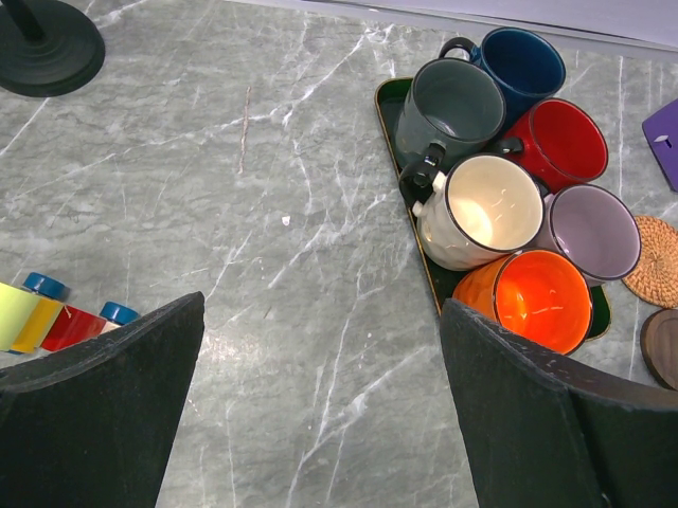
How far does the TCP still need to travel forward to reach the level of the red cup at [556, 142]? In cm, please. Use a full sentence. The approach depth from the fingertips to the red cup at [556, 142] is about 27.7 cm.
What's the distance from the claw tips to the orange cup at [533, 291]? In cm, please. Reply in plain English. Straight-line range from the fingertips to the orange cup at [533, 291]: 29.9 cm.
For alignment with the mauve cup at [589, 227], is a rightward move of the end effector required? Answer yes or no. Yes.
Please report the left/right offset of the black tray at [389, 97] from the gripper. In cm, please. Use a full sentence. Measured left/right from the fingertips, the black tray sits 5.9 cm to the right.
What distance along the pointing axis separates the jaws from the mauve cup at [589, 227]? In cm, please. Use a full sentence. Counting only the direction the gripper points, the mauve cup at [589, 227] is ahead of the jaw tips by 19.7 cm.
